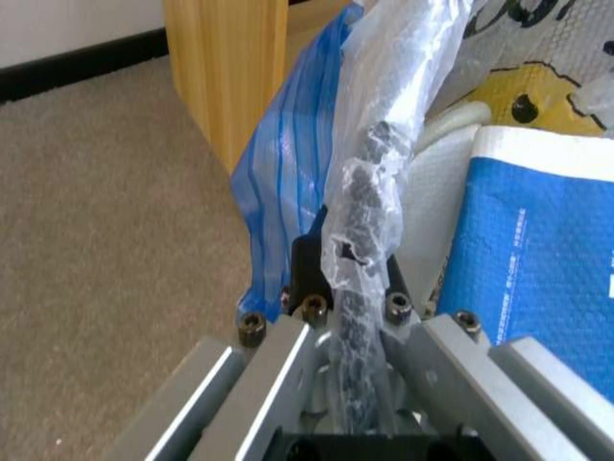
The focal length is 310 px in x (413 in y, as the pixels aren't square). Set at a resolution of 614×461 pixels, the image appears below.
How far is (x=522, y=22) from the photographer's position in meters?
0.15

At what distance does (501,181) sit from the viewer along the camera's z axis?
151 mm

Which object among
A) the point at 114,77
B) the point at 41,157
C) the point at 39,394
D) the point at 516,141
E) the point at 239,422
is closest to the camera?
the point at 239,422

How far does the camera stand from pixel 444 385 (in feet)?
0.26

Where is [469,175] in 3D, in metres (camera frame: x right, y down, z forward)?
(0.083, -0.021, 0.159)

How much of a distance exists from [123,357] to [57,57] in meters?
0.52

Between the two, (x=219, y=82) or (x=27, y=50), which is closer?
(x=219, y=82)

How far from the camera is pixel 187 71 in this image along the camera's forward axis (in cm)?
62.6

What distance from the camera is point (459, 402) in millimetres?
75

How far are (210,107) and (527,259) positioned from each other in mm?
560

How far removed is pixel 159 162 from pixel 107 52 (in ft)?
0.89

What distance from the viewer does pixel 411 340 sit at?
0.09 m

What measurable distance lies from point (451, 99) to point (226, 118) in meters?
0.45

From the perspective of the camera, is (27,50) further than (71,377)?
Yes

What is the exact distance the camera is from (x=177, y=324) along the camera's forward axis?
0.45 meters

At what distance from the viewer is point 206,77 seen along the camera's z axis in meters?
0.56

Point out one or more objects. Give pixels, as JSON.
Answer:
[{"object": "trash bin", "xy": [364, 193]}]

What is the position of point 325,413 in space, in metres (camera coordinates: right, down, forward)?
(0.006, 0.042, 0.095)
